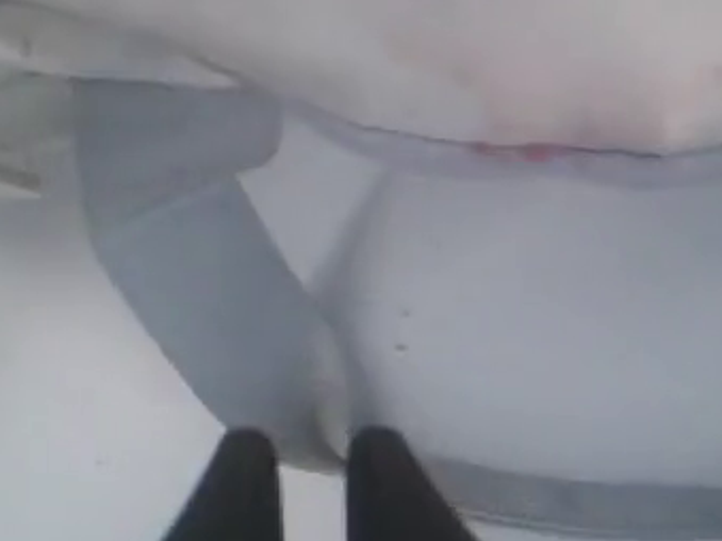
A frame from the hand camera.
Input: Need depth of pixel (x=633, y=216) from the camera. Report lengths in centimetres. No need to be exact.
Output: 28cm
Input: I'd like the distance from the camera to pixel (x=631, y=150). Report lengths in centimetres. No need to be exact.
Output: 19cm
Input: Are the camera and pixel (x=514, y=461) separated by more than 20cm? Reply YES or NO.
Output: YES
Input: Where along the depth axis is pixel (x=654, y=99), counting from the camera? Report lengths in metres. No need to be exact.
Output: 0.18m
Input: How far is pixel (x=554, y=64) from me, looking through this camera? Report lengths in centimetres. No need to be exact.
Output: 18cm
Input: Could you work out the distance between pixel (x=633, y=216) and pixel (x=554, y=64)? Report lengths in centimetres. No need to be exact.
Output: 10cm
